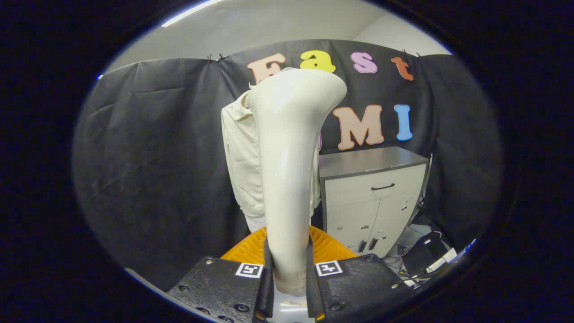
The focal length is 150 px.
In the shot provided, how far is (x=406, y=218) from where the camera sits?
0.537 meters

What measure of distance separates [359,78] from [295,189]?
1.043 metres

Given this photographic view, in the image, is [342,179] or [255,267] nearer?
[255,267]

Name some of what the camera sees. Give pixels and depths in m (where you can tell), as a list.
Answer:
- dark box (423, 254)
- garment steamer (287, 179): 0.092 m
- black booth wall (148, 148)

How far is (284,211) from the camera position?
0.092 metres

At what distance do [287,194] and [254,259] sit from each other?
0.187 feet

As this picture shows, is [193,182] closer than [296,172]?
No

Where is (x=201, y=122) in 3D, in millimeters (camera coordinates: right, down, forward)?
(-507, -291, 689)

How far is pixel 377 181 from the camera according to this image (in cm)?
49.1

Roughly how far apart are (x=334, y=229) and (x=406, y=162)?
0.467 metres

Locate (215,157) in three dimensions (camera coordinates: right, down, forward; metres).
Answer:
(-0.427, -0.066, 0.751)

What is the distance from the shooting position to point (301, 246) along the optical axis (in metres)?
0.093

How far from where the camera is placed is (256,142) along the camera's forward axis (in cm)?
55.8

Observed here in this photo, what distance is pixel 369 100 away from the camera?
30.07 inches

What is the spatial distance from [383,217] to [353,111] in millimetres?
712

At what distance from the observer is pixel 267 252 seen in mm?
89

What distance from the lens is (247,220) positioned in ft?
2.106

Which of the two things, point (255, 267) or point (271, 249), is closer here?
point (255, 267)
